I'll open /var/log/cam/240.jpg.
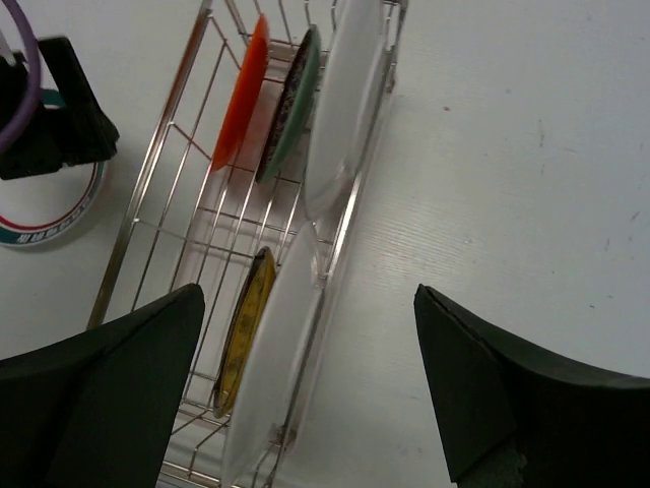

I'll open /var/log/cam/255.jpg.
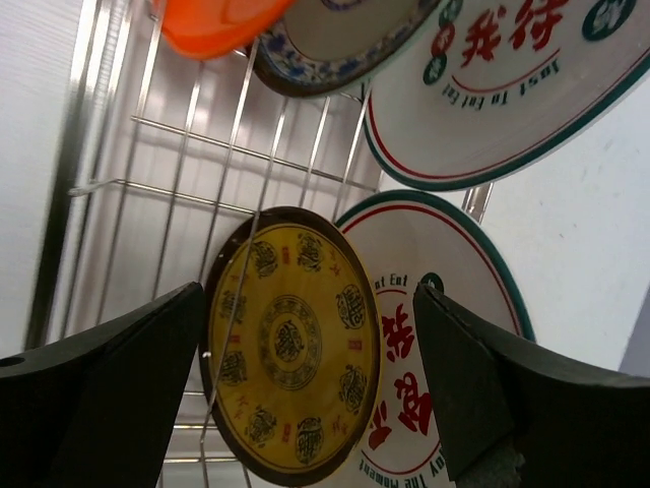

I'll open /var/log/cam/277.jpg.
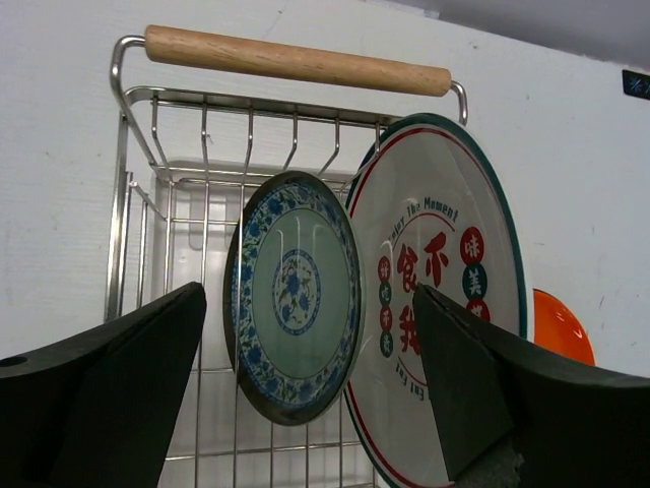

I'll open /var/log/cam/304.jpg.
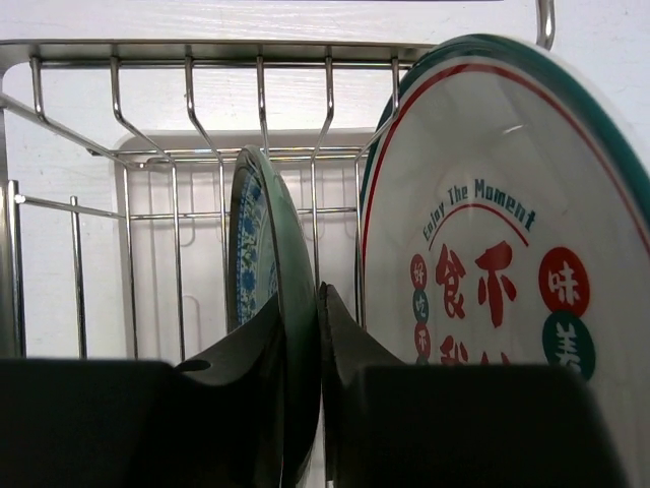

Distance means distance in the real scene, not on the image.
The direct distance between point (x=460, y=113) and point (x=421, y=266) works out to 8.1 cm.
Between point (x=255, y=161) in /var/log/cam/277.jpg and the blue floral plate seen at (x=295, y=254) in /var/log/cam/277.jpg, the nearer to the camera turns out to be the blue floral plate seen at (x=295, y=254) in /var/log/cam/277.jpg.
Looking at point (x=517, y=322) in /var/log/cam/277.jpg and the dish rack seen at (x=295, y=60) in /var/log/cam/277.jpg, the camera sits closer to point (x=517, y=322) in /var/log/cam/277.jpg.
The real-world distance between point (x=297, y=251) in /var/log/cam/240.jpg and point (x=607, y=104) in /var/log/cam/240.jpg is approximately 41.4 cm.
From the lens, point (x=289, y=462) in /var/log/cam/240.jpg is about 41.8 cm away.
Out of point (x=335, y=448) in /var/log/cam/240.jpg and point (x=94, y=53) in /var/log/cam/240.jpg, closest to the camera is point (x=335, y=448) in /var/log/cam/240.jpg.
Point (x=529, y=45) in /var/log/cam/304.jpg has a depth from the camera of 8.4 cm.
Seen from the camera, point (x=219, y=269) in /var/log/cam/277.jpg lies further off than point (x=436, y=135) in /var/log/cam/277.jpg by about 13.3 cm.
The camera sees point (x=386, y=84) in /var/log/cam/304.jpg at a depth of 28.5 cm.
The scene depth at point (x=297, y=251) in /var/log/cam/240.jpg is 26.7 cm.
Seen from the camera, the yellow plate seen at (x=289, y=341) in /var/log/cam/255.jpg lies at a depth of 23.4 cm.
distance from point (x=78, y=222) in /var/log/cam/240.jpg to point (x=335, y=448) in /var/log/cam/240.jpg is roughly 40.0 cm
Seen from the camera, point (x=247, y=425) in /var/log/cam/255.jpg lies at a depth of 24.4 cm.
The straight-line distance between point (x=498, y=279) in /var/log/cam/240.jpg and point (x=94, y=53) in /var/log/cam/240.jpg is 57.4 cm.
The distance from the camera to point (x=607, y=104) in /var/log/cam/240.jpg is 44.3 cm.
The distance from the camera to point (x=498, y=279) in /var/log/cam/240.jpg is 42.6 cm.
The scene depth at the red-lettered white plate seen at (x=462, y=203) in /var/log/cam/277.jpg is 18.7 cm.
